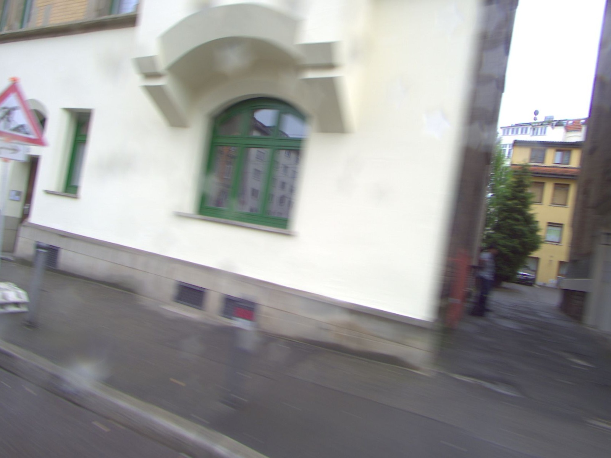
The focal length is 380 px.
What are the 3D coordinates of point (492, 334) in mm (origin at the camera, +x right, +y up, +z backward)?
(3446, -1877, -6840)

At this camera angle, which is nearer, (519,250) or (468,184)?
(468,184)

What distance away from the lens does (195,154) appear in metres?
6.43

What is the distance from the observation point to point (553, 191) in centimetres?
2964

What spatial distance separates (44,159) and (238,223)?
5331 mm

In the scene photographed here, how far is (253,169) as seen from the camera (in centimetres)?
667

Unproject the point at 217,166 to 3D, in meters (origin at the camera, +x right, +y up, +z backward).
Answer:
(-1.58, 1.07, -6.85)

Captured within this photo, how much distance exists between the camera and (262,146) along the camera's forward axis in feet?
20.0

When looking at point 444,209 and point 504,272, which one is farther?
point 504,272

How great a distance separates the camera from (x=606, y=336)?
7.88 m

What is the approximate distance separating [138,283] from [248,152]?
9.40 ft

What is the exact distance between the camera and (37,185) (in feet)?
27.1

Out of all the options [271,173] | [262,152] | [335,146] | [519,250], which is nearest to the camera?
[335,146]

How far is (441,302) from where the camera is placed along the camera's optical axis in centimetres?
561

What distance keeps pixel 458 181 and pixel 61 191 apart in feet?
26.2

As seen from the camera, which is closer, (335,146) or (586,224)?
(335,146)

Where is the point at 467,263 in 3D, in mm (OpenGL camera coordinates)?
(3141, -655, -7245)

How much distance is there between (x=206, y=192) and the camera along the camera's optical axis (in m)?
6.56

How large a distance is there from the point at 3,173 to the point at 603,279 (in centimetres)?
1495

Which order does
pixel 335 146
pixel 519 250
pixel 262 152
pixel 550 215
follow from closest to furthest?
1. pixel 335 146
2. pixel 262 152
3. pixel 519 250
4. pixel 550 215

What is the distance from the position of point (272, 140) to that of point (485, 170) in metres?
7.79

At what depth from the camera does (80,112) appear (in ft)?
26.7

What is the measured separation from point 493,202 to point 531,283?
5784 millimetres
